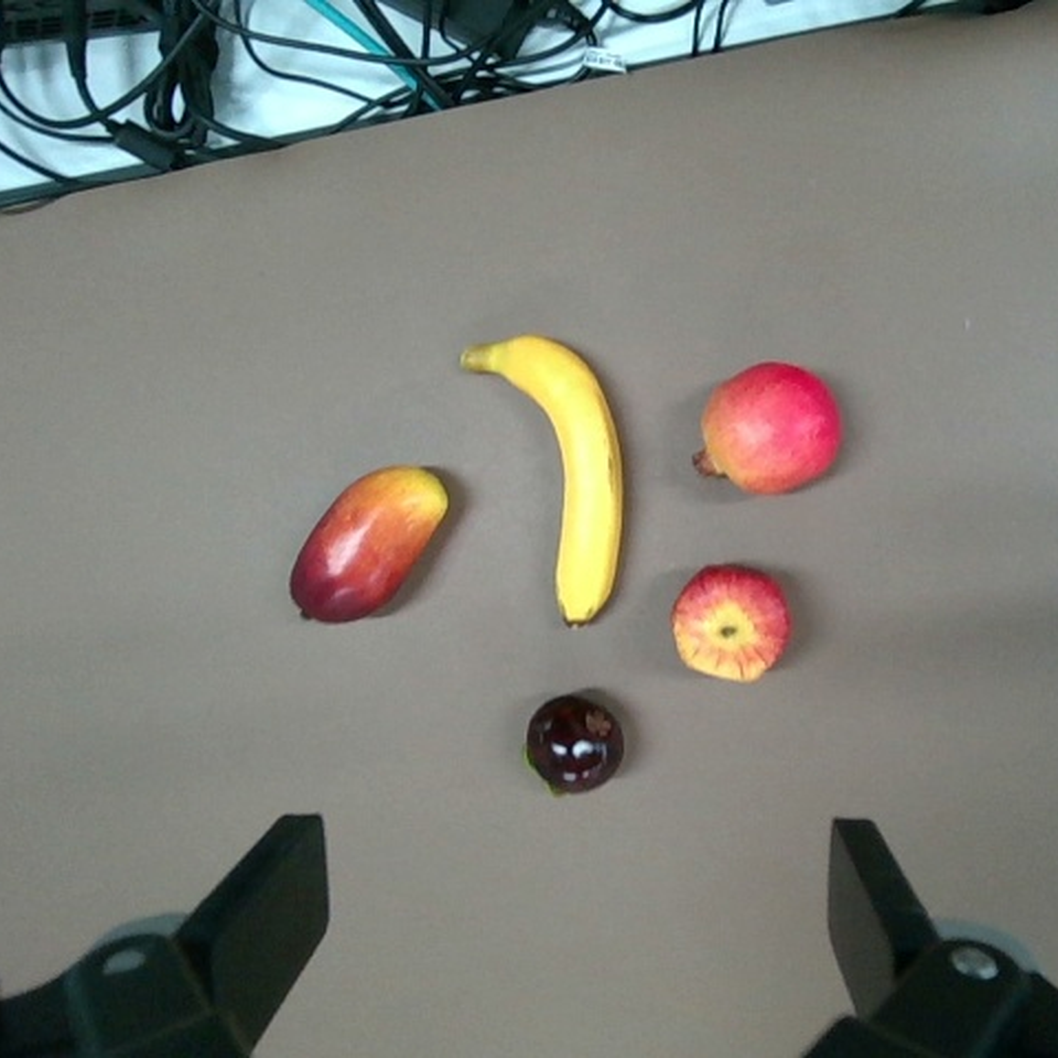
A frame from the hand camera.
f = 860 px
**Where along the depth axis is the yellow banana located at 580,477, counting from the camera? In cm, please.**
51.9 cm

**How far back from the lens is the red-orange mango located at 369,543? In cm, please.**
52.8 cm

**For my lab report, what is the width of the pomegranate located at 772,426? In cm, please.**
8.0 cm

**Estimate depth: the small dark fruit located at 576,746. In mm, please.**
513 mm

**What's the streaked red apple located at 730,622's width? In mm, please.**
67 mm

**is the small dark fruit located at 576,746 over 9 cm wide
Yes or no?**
no

